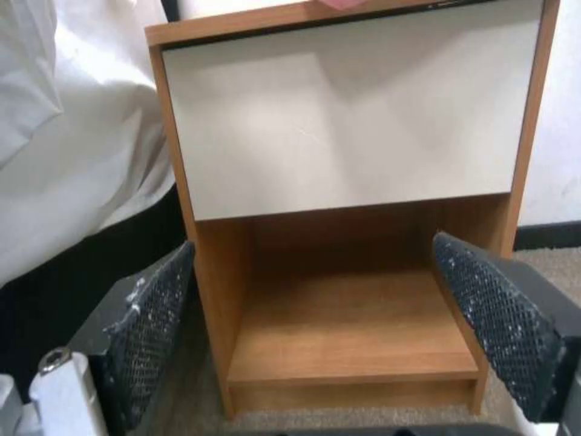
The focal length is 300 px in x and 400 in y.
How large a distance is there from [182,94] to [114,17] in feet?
0.400

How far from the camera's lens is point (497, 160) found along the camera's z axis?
321mm

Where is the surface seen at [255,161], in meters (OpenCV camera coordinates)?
(-0.040, -0.052, 0.339)

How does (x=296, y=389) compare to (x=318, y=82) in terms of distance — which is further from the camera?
(x=296, y=389)

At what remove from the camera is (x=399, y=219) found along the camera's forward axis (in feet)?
2.164

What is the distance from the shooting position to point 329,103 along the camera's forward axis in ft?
1.027

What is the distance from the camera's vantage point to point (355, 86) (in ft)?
1.003

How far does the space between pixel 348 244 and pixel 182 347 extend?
390 mm

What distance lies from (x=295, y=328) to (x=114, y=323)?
46.5 centimetres

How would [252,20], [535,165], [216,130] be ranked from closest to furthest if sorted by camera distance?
[252,20]
[216,130]
[535,165]

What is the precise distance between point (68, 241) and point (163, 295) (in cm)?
20.8

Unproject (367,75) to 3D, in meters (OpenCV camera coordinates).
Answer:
(0.079, -0.113, 0.301)

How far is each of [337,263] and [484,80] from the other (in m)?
0.396

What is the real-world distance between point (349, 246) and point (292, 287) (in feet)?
0.531

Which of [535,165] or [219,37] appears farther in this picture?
[535,165]

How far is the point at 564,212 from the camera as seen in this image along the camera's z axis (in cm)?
69.5

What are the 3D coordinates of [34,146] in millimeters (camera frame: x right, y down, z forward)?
(-190, -43, 216)

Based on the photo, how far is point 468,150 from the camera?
321 millimetres

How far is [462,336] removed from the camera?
1.533 ft

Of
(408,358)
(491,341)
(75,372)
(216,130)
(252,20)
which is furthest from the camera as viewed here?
(408,358)

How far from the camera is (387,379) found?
440 millimetres

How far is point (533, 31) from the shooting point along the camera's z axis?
276mm

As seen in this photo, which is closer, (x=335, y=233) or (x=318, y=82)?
(x=318, y=82)
